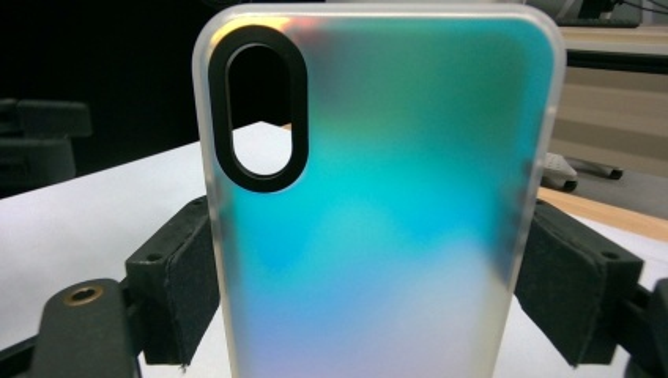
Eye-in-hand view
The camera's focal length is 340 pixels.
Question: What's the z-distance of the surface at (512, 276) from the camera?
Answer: about 3.2 inches

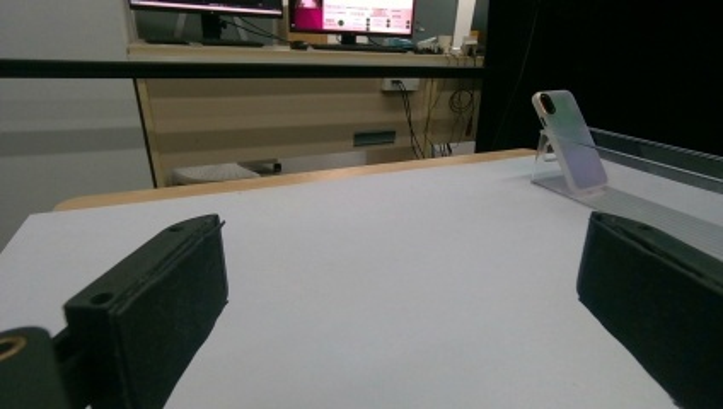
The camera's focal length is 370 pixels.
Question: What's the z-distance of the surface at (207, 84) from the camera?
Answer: about 52.0 inches

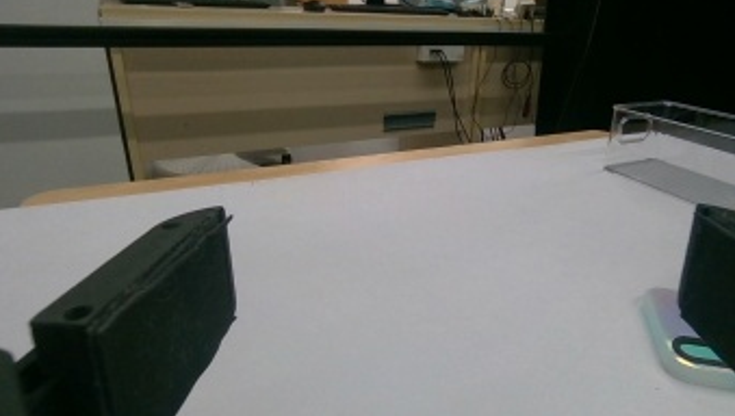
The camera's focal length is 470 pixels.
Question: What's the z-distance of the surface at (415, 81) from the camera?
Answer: about 64.9 inches

